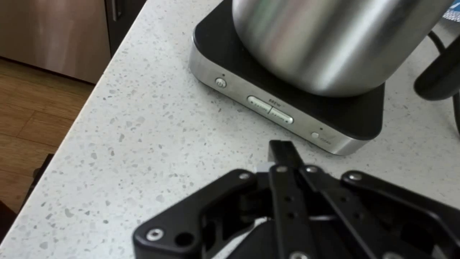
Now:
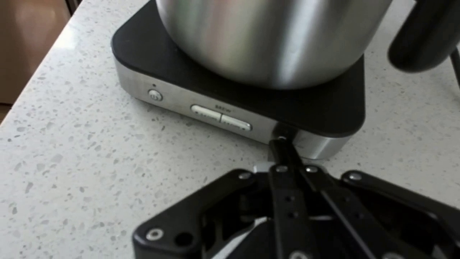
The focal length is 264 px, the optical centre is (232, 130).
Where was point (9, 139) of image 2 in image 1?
[104, 98]
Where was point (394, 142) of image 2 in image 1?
[396, 153]
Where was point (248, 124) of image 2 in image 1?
[290, 118]
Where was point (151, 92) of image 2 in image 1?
[218, 80]
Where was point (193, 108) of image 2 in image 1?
[249, 98]
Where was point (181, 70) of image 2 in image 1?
[246, 67]
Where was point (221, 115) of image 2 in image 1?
[271, 107]
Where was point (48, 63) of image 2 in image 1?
[129, 40]
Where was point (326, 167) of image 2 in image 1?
[342, 163]
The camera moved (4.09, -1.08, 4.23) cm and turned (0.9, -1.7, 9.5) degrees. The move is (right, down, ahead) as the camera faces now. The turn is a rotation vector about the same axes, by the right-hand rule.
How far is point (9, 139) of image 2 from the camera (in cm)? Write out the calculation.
Match in image 1: (104, 98)
Lens distortion: small
Corrected for the turn = (104, 98) rotated by (-0.9, 1.7, -9.5) degrees = (111, 123)
Parallax in x = 111 - 9 = 102 px
Pixels from centre = 111 - 232 = -121 px
Depth = (focal length × move right - pixels from centre × move ahead) / parallax = (264 × 4.09 - (-121) × 4.23) / 102 = (1079.76 - (-511.83)) / 102 = 1591.59 / 102 = 15.6 cm
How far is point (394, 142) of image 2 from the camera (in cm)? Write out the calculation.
Match in image 1: (396, 153)
Lens distortion: small
Corrected for the turn = (396, 153) rotated by (-0.9, 1.7, -9.5) degrees = (409, 129)
Parallax in x = 409 - 394 = 15 px
Pixels from centre = 409 - 232 = 177 px
Depth = (focal length × move right - pixels from centre × move ahead) / parallax = (264 × 4.09 - 177 × 4.23) / 15 = (1079.76 - 748.71) / 15 = 331.05 / 15 = 22.1 cm
